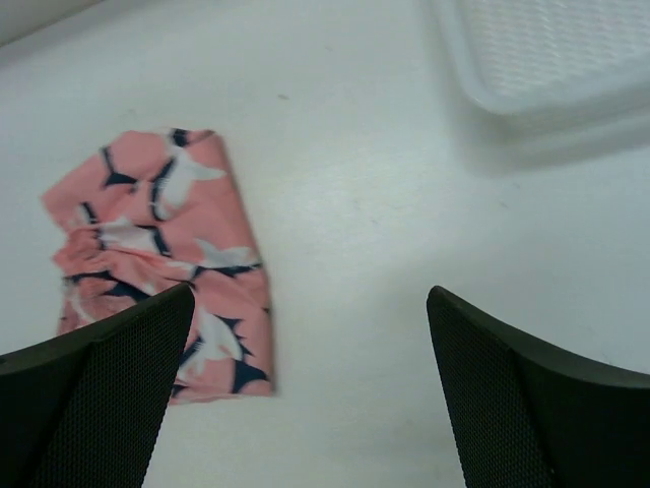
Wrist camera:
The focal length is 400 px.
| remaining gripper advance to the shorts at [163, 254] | 19.5 cm |
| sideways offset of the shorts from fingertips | left 18.3 cm |
